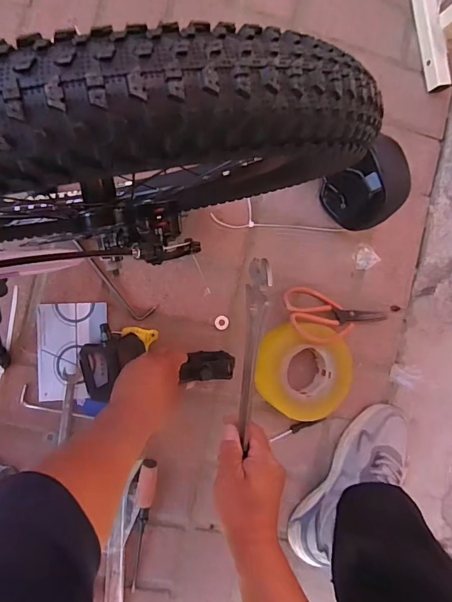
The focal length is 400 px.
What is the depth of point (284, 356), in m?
0.61
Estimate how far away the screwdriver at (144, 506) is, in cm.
60.8
